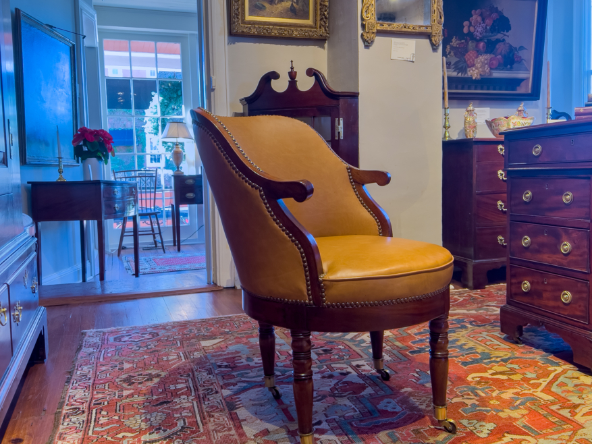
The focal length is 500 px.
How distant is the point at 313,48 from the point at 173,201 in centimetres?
286

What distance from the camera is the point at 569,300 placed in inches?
83.0

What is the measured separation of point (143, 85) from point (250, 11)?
3.55m

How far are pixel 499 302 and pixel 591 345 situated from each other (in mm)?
1111

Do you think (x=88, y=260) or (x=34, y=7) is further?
(x=88, y=260)

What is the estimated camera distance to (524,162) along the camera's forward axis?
2.28 meters

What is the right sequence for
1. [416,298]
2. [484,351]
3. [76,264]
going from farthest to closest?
[76,264] > [484,351] > [416,298]

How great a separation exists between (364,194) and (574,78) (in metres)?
4.01

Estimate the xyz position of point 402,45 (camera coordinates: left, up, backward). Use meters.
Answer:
(-0.73, 1.22, -3.38)

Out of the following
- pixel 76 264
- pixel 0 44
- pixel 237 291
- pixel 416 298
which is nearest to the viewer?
pixel 416 298

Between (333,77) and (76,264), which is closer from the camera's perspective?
(333,77)

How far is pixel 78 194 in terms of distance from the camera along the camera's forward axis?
3.61 m

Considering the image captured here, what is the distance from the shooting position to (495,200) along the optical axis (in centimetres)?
348

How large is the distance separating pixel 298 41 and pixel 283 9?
9.5 inches

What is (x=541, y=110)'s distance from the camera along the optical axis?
4271 mm

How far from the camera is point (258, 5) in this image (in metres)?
3.43

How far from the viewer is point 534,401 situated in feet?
5.72

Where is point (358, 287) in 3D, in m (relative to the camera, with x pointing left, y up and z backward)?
(-0.18, -0.18, -1.39)

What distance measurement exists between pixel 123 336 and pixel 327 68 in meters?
2.39

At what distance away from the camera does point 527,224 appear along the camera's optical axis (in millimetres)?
2304

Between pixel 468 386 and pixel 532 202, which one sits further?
pixel 532 202

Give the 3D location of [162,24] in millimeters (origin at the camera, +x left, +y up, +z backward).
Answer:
(1781, 2632, -6531)

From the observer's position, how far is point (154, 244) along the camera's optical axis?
6.37 metres
